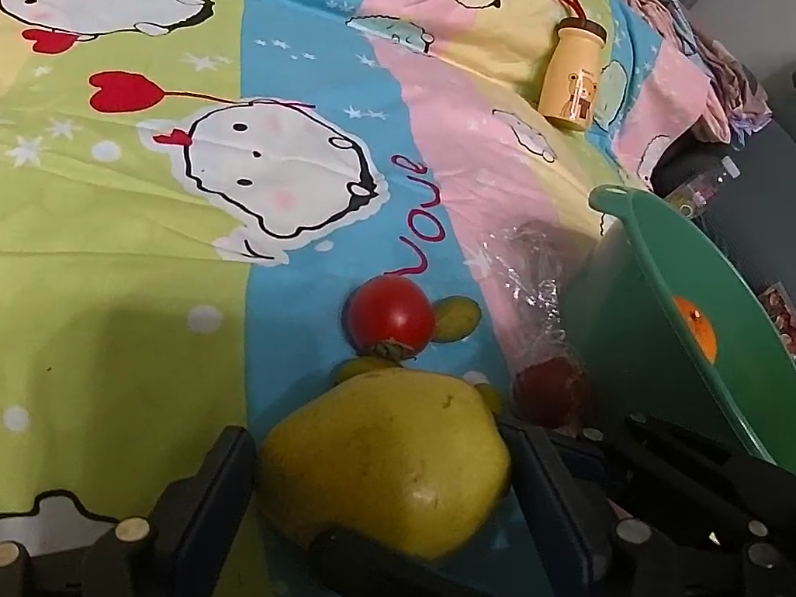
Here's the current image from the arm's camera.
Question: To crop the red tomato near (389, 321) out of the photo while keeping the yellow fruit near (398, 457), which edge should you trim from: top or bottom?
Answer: top

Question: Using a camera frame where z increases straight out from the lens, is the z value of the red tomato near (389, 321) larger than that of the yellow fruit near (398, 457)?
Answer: yes

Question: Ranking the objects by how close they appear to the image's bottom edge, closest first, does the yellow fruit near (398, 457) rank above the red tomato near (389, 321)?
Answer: yes

